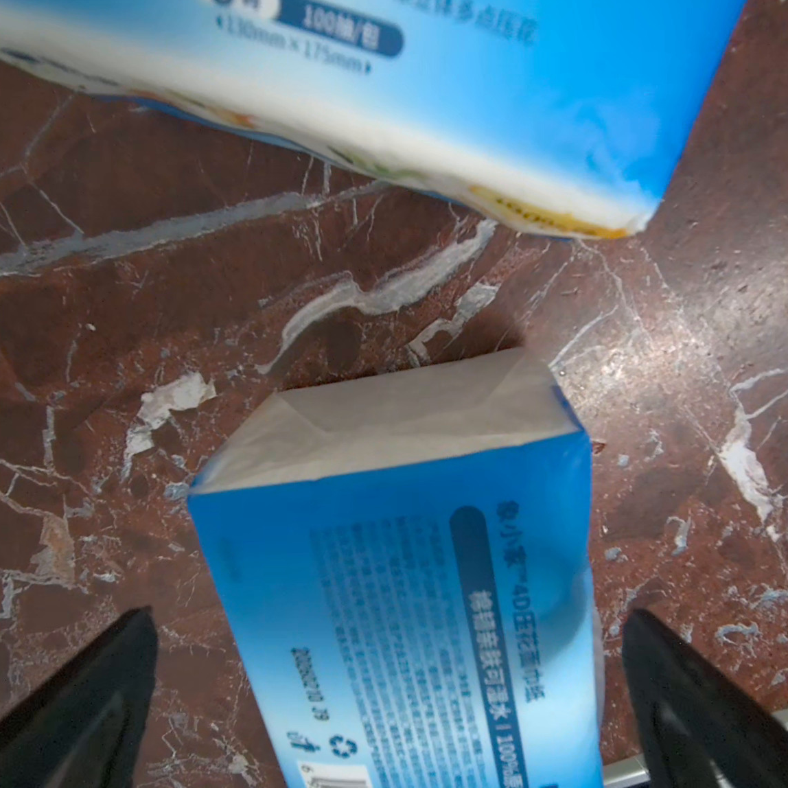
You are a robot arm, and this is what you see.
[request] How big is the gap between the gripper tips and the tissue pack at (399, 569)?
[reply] 12 mm
